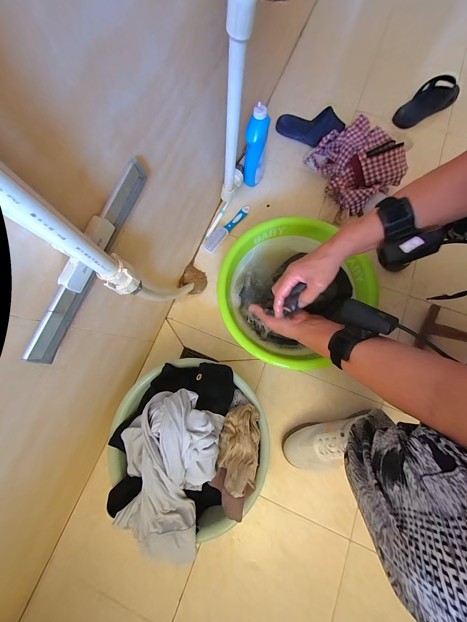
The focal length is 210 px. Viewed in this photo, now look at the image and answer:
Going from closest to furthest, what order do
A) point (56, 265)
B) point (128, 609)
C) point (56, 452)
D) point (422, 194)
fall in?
point (56, 265)
point (422, 194)
point (56, 452)
point (128, 609)

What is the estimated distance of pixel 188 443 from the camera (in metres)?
0.317

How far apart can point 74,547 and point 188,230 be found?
2.478 ft

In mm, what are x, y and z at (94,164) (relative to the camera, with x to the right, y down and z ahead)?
(-164, -173, 245)

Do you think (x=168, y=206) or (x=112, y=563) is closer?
(x=168, y=206)

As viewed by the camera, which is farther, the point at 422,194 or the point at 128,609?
the point at 128,609

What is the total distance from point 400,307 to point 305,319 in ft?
1.272

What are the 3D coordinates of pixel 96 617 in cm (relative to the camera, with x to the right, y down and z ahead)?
(-28.0, 62.7, 42.3)

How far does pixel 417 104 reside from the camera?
2.232 ft

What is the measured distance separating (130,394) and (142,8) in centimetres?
57.0

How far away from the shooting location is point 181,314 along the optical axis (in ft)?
1.900

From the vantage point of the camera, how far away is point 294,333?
39.4cm

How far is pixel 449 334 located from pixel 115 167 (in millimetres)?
757

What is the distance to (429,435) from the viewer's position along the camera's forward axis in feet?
0.647

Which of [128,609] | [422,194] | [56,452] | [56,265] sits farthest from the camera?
[128,609]

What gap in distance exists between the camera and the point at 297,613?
432 millimetres

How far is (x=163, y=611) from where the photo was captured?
437 mm

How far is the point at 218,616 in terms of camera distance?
0.438 m

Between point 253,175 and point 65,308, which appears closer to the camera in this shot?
point 65,308

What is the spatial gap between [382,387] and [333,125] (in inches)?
30.04

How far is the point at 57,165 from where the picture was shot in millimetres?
213

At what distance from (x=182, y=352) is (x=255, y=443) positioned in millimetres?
288

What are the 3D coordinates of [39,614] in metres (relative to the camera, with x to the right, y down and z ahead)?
(-0.398, 0.621, 0.424)
